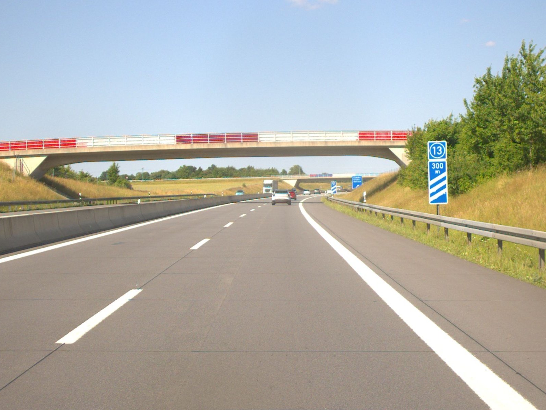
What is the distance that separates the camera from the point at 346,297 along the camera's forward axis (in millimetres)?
16204

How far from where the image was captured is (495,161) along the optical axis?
66.5 m

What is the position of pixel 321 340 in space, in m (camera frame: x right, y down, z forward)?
(0.48, 1.33, 11.61)

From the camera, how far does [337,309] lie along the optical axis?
574 inches

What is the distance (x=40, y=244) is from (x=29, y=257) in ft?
16.2

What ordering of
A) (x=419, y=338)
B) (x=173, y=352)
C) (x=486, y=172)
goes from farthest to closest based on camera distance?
(x=486, y=172) > (x=419, y=338) > (x=173, y=352)

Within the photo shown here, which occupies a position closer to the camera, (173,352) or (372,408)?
(372,408)

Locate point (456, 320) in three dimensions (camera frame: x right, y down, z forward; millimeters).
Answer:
(2096, 1310, 13367)

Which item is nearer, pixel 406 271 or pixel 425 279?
pixel 425 279

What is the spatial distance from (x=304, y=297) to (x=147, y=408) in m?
8.25

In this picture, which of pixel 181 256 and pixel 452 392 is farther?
pixel 181 256

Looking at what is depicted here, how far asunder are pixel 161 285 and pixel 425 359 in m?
8.26

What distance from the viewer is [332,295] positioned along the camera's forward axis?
1652 centimetres

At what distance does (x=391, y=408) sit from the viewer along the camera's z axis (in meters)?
8.10

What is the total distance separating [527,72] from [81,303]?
47069 mm

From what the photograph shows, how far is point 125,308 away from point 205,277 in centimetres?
481

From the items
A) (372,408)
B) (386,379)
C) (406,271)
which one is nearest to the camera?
(372,408)

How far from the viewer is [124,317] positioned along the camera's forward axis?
13564 millimetres

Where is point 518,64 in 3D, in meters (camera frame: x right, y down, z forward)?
(12.81, -7.26, 60.91)

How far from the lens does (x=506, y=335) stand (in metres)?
12.1

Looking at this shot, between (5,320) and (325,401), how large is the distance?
5.94 m

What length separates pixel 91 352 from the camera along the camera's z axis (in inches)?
427

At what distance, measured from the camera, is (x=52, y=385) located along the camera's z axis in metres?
8.95
